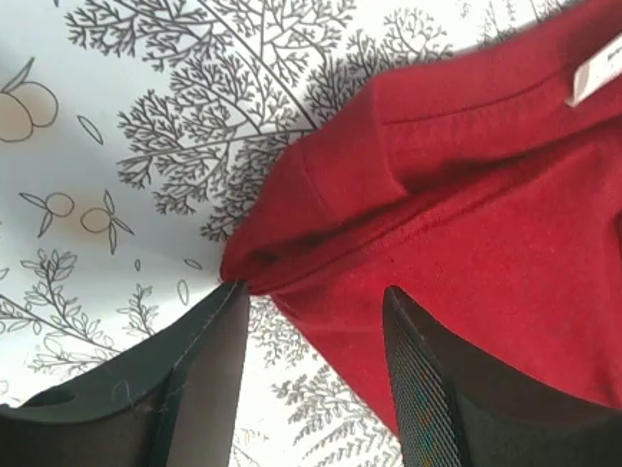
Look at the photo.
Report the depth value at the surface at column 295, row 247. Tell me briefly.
Close to 6.0 inches.
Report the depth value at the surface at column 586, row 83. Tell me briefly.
Close to 5.8 inches.
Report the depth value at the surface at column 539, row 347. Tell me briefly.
Close to 9.1 inches.
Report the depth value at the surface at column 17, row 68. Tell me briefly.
Close to 4.2 inches.
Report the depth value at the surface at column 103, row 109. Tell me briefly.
Close to 4.7 inches.
